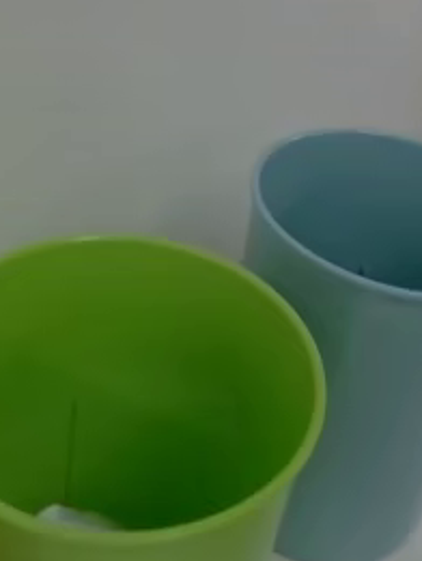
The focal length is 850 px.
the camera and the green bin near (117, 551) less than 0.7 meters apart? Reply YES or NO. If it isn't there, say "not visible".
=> YES.
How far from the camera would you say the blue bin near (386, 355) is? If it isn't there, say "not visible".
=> ~0.440 meters.
